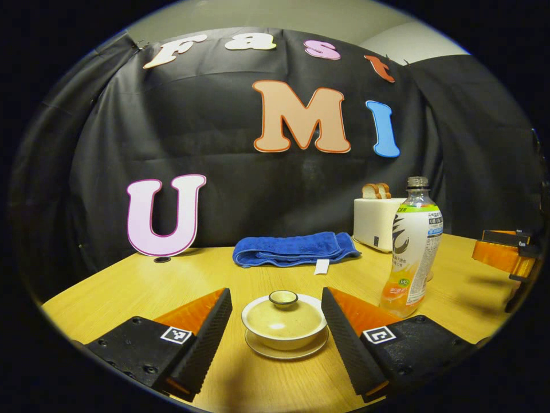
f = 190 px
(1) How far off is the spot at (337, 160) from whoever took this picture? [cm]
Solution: 58
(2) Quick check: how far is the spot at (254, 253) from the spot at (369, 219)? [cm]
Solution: 34
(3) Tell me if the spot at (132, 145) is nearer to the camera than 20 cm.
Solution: no
